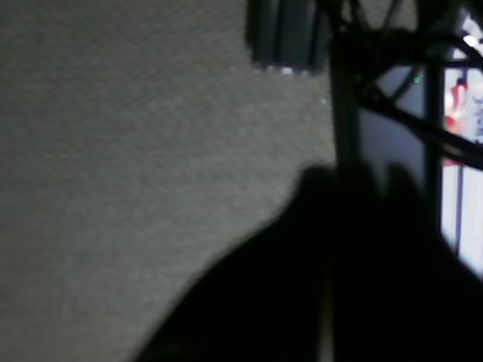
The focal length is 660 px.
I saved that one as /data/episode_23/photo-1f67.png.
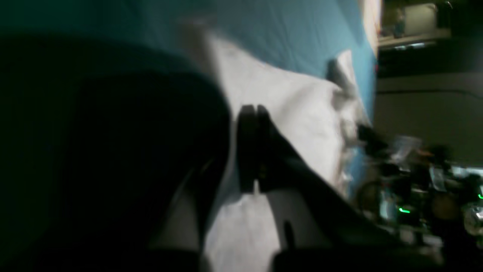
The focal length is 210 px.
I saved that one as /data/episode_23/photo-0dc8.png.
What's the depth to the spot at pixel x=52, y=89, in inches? 3.2 in.
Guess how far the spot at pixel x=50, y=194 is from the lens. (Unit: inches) 3.2 in.
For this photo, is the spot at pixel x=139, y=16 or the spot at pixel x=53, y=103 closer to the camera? The spot at pixel x=53, y=103.
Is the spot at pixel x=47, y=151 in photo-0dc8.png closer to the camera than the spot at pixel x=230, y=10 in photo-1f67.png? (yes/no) Yes.
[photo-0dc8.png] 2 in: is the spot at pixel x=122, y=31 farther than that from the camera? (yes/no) Yes.
